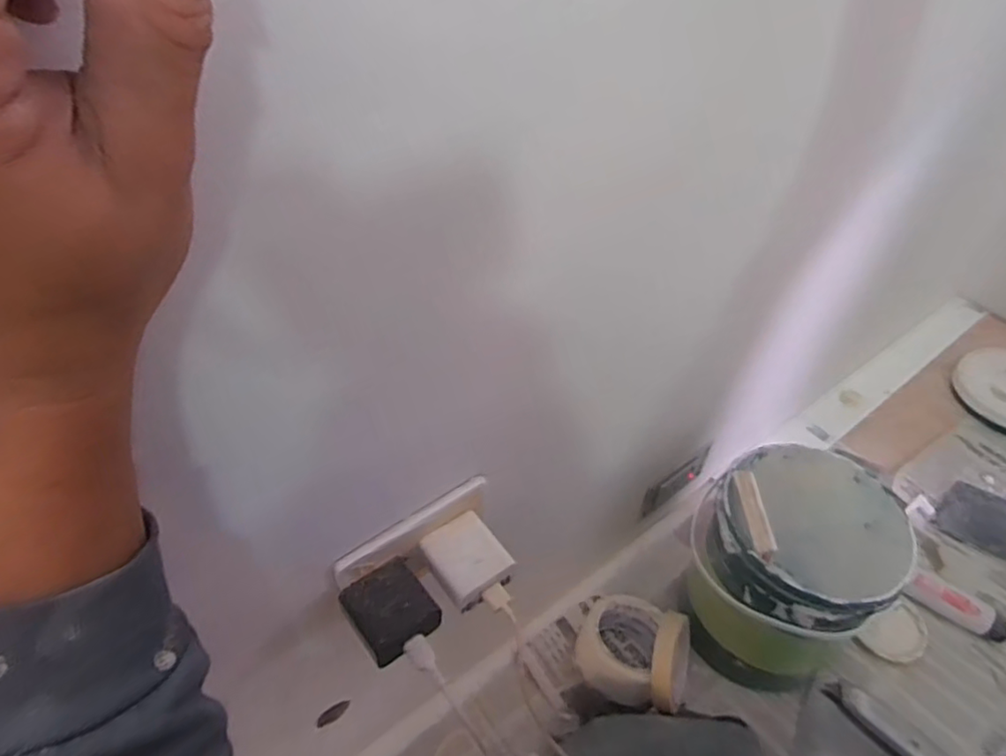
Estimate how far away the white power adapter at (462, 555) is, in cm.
44.1
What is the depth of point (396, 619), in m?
0.400
